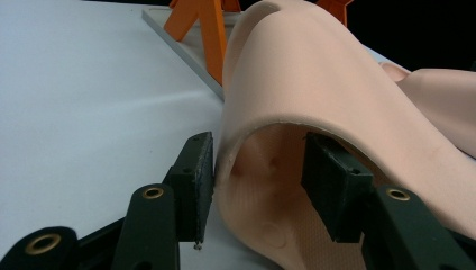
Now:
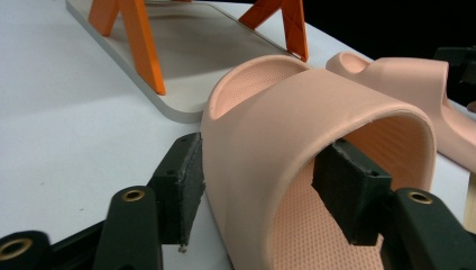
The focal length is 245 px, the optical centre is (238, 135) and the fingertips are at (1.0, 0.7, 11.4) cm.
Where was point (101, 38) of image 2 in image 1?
[175, 43]
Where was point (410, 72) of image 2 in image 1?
[450, 83]
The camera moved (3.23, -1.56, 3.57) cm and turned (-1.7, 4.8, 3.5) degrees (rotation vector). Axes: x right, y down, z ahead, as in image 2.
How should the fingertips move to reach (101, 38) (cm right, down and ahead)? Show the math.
Match in image 1: (175, 43)
Lens distortion: small
Without the rotation = (175, 43) rotated by (1.7, -4.8, -3.5) degrees = (146, 37)
Parallax in x = 146 - 101 = 45 px
Pixels from centre = 146 - 238 = -92 px
Depth = (focal length * move right - pixels from centre * move ahead) / parallax = (245 * 3.23 - (-92) * 3.57) / 45 = (791.35 - (-328.44)) / 45 = 1119.79 / 45 = 24.9 cm
Right of the camera = (x - centre x) * depth / focal length = (101 - 238) * 24.9 / 245 = -13.9 cm
Down from the camera = (y - centre y) * depth / focal length = (38 - 135) * 24.9 / 245 = -9.9 cm
From the fingertips = (right, down, depth) - fingertips = (-13.9, -9.9, 24.9) - (1.0, 0.7, 11.4) = (-14.9, -10.6, 13.5) cm
Would closing now pinch that exact spot? no
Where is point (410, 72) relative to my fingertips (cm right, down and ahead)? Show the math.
Match in image 1: (450, 83)
Lens distortion: small
Without the rotation = (450, 83) rotated by (1.7, -4.8, -3.5) degrees = (414, 67)
Parallax in y = 67 - 72 = -5 px, too small to triangulate
Depth ≈ 27.9 cm
Right of the camera ≈ 19.9 cm
Down from the camera ≈ -7.2 cm
From the fingertips = (right, down, depth) - fingertips = (19.9, -7.2, 27.9) - (1.0, 0.7, 11.4) = (18.9, -7.9, 16.5) cm
Would closing now pinch that exact spot? no
